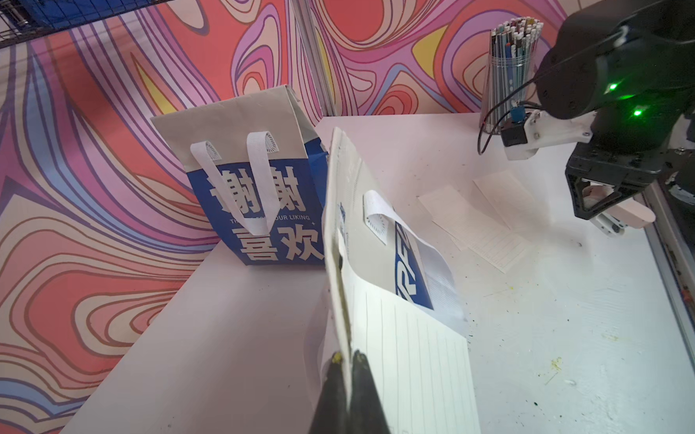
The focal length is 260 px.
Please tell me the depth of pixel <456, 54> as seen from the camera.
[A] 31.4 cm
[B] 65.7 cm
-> [B] 65.7 cm
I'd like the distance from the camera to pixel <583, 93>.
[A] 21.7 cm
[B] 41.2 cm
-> [A] 21.7 cm
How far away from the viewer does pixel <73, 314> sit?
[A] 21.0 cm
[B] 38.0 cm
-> [B] 38.0 cm
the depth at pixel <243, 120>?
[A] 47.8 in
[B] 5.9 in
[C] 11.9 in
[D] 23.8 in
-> [C] 11.9 in
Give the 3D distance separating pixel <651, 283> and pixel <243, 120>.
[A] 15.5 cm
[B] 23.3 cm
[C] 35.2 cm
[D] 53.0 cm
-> [D] 53.0 cm
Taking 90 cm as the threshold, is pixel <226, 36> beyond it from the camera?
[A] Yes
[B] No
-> [B] No
